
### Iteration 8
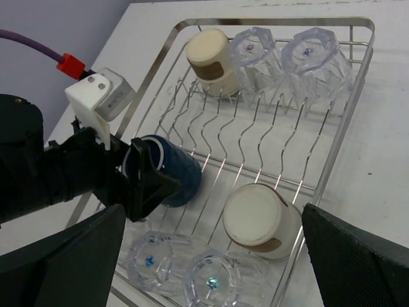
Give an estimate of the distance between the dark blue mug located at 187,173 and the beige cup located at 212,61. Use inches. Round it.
6
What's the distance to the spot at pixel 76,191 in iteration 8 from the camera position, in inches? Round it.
12
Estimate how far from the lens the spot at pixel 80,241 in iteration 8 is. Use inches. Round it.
4

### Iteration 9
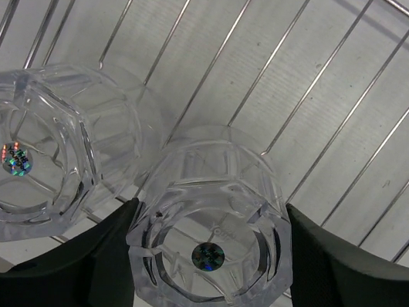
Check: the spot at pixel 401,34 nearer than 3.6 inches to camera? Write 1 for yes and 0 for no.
0
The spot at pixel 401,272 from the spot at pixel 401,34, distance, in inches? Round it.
8
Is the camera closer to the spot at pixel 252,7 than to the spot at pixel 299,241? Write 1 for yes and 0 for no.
0
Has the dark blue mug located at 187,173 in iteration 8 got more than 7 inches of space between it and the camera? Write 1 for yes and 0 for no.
1
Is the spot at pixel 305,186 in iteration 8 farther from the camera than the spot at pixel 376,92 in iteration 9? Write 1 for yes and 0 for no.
1
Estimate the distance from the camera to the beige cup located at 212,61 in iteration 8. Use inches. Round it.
17
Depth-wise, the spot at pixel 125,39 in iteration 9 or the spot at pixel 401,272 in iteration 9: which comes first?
spot at pixel 401,272 in iteration 9
